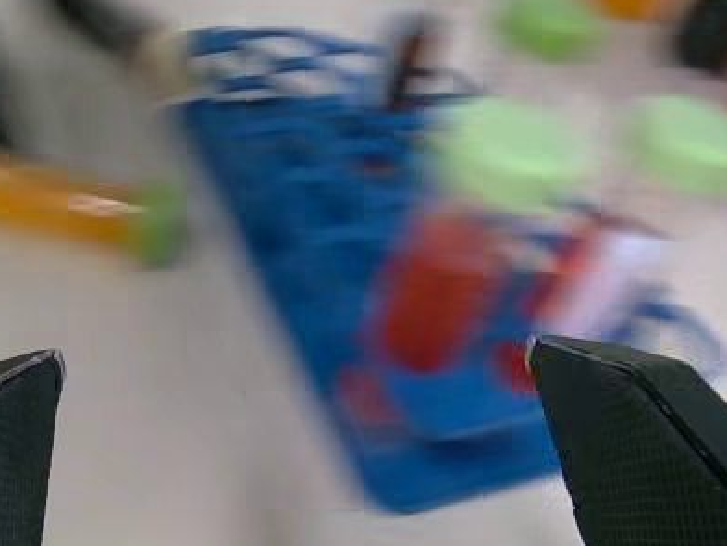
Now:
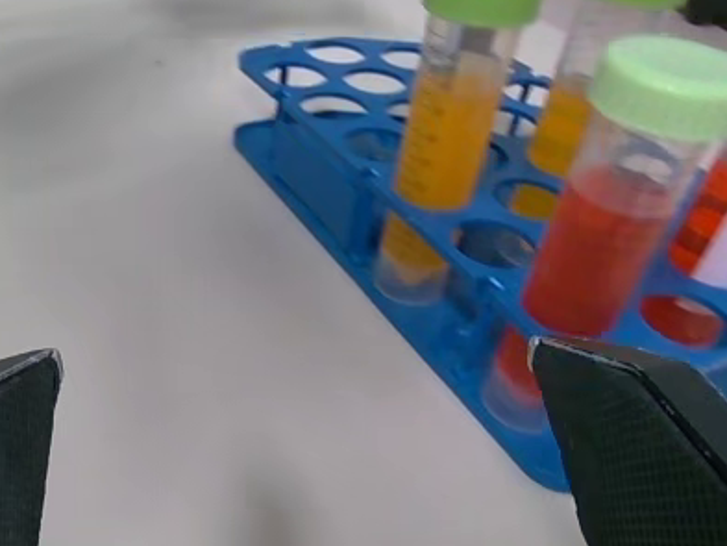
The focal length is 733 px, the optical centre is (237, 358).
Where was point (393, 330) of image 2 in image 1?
[275, 331]
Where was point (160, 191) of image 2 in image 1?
[87, 157]
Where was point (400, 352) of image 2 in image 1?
[276, 354]
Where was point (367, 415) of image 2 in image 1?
[224, 410]
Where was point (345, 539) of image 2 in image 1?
[167, 525]
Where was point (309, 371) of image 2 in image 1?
[182, 359]
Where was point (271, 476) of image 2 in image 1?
[114, 456]
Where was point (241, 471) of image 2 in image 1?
[87, 446]
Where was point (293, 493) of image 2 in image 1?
[131, 475]
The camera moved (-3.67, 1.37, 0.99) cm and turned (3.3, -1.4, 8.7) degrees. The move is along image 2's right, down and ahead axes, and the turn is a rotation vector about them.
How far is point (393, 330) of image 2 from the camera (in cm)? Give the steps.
Match in image 1: (275, 331)
Lens distortion: small
With the camera's turn undone = (275, 331) rotated by (-3.3, 1.4, -8.7) degrees = (292, 366)
Shift in x = 292 - 393 = -101 px
Pixels from centre = 292 - 237 = 55 px
Depth = (focal length * move right - pixels from centre * move ahead) / shift = (733 * (-3.67) - 55 * 0.99) / (-101) = (-2690.11 - 54.45) / (-101) = -2744.56 / (-101) = 27.2 cm
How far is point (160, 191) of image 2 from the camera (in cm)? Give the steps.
Match in image 1: (87, 157)
Lens distortion: small
With the camera's turn undone = (87, 157) rotated by (-3.3, 1.4, -8.7) degrees = (82, 226)
Shift in x = 82 - 160 = -78 px
Pixels from centre = 82 - 237 = -155 px
Depth = (focal length * move right - pixels from centre * move ahead) / shift = (733 * (-3.67) - (-155) * 0.99) / (-78) = (-2690.11 - (-153.45)) / (-78) = -2536.66 / (-78) = 32.5 cm
